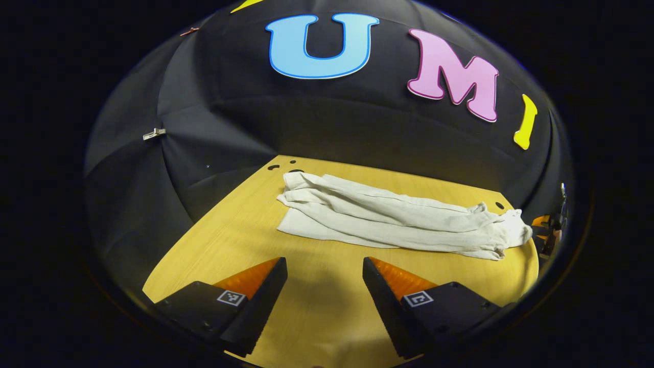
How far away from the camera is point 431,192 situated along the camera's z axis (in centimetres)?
48.3

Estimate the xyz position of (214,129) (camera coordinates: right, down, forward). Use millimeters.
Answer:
(-450, -258, 508)

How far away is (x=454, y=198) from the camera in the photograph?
1.498 ft

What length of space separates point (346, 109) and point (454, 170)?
0.49 m

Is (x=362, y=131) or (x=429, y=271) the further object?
(x=362, y=131)

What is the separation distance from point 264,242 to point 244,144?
0.49 m

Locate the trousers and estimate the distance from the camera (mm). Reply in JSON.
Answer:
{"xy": [388, 220], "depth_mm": 343}

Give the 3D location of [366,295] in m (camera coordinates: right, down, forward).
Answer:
(0.062, 0.194, 0.198)

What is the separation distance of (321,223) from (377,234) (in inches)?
4.82

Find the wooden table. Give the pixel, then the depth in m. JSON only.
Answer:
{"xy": [229, 240], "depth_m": 0.271}

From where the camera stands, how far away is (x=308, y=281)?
21.9cm

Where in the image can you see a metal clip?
(153, 134)

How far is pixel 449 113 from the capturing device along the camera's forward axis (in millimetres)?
357

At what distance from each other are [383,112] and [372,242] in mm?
403

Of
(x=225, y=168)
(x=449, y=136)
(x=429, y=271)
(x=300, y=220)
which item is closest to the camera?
(x=429, y=271)

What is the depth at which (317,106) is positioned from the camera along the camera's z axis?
446mm

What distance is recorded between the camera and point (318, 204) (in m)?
0.39

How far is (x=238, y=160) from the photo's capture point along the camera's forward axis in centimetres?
62.3

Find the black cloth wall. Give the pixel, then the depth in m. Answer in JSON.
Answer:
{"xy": [214, 122], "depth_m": 0.494}

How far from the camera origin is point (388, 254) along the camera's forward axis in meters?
0.27

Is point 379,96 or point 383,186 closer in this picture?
point 379,96
